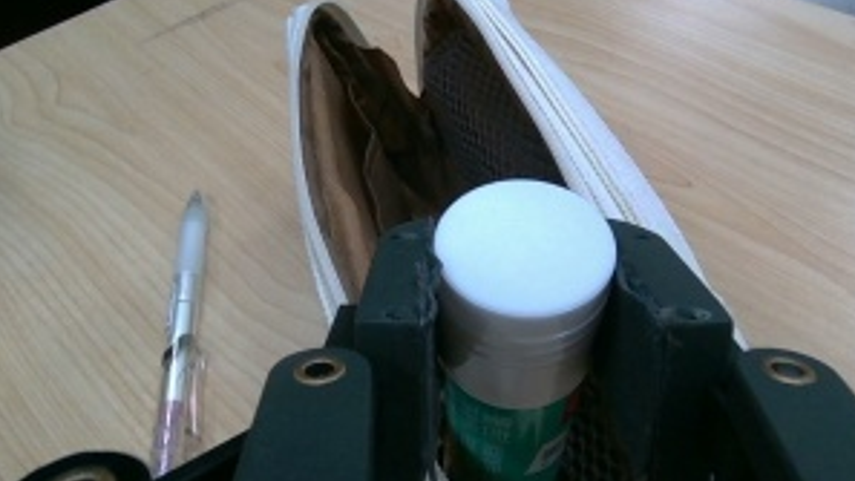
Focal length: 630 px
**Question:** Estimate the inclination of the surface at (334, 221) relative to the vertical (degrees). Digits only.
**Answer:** 35

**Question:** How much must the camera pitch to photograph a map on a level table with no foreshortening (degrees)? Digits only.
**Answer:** 41

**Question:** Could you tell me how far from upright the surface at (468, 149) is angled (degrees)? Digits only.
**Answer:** 15

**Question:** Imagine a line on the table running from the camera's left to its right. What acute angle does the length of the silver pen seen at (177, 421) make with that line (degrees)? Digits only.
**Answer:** 80

